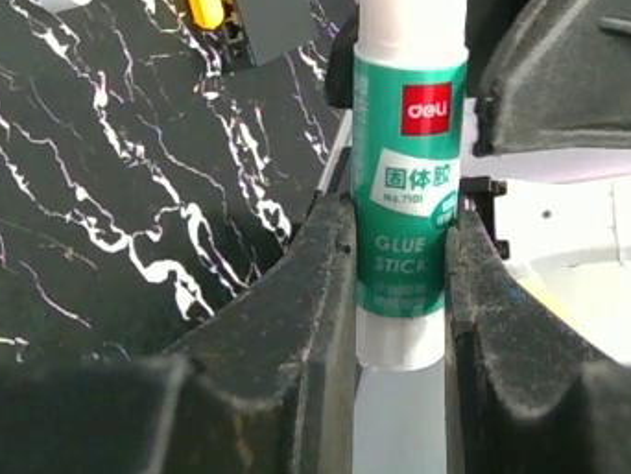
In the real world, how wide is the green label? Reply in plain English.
Looks like 18 mm.
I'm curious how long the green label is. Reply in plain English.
It's 43 mm long.
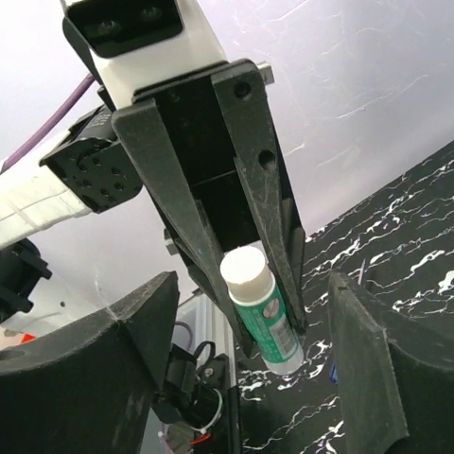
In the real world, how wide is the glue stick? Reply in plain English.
Looks like 18 mm.
